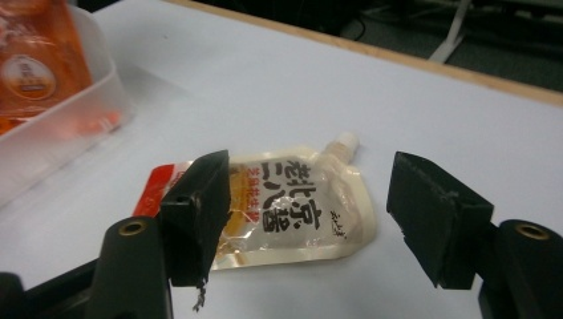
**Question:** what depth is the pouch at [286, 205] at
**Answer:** It's 18 centimeters away.

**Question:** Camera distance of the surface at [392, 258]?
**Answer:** Roughly 17 centimeters.

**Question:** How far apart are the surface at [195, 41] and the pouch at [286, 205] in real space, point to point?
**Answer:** Roughly 29 centimeters in a straight line.

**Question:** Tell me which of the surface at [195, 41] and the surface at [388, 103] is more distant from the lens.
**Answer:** It would be the surface at [195, 41].

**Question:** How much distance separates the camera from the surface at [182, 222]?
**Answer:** Roughly 7 centimeters.

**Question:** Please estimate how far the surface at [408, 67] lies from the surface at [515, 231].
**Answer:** ~28 centimeters

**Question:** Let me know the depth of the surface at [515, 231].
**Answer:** About 6 centimeters.

